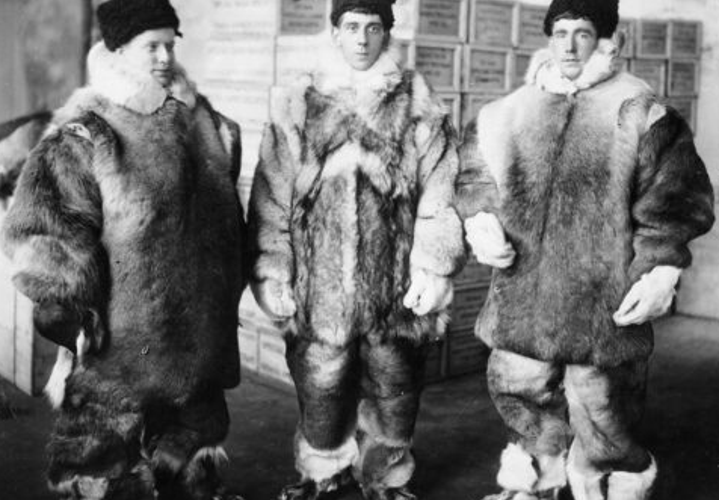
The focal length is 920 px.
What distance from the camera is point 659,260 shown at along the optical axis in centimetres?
277

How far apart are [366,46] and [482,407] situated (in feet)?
6.88

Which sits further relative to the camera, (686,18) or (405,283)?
(686,18)

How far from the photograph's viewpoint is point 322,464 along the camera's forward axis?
3.26m

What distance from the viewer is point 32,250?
2565mm

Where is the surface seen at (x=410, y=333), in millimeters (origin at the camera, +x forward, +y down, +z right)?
(3129, 282, 173)

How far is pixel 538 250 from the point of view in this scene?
292 centimetres

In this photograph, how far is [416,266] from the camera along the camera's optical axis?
3043 mm

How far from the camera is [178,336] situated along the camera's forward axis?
2.79 metres

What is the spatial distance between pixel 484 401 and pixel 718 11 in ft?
10.2

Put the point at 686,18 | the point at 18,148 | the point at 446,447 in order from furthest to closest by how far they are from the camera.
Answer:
1. the point at 686,18
2. the point at 18,148
3. the point at 446,447

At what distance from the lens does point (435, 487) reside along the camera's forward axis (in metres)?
3.49

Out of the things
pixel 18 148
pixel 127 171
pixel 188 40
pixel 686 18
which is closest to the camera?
pixel 127 171

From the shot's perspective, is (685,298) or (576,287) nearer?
(576,287)

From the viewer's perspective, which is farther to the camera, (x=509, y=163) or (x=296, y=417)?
(x=296, y=417)

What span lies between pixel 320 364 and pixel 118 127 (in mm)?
1027

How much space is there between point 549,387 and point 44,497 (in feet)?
5.92

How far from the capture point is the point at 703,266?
6.09m

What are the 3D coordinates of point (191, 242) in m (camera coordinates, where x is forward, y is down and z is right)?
(2.79, -0.02, -0.50)

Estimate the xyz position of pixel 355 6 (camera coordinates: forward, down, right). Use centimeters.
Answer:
(294, -78, -1)

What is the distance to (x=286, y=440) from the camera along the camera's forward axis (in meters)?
3.96

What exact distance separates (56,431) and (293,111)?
1.23 meters

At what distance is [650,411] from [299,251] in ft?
7.35
